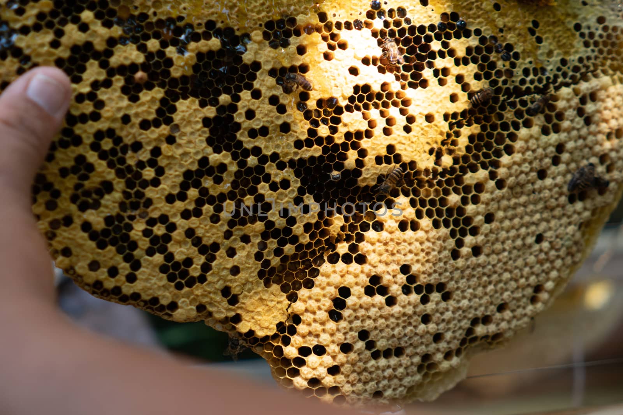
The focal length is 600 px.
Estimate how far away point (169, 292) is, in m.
0.198
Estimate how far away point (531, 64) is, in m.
0.223
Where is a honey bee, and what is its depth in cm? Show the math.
Position in the image: (586, 179)
Edge pixels: (569, 182), (609, 181)
Span in pixels = sqrt((609 - 569)^2 + (182 - 181)^2) = 40 px
Actual span: about 1.5 cm
Depth = focal length * actual span / span in pixels = 600 * 1.5 / 40 = 22.5 cm
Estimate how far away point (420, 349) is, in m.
0.213
